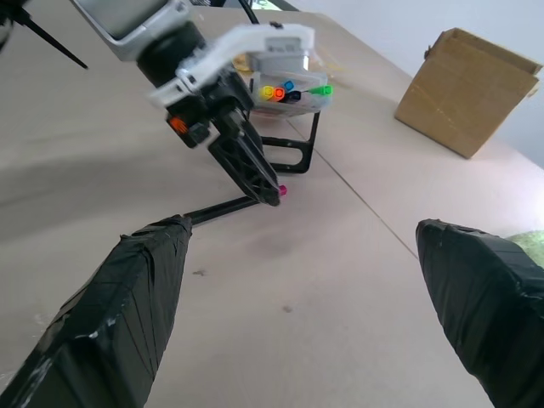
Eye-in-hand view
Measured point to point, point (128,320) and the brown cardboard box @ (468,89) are 51.1 centimetres apart.
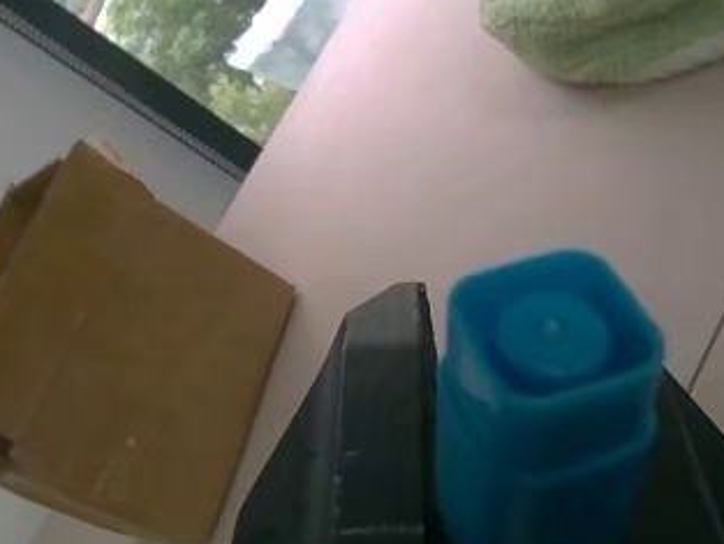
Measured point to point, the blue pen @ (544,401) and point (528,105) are 32.4 centimetres apart.
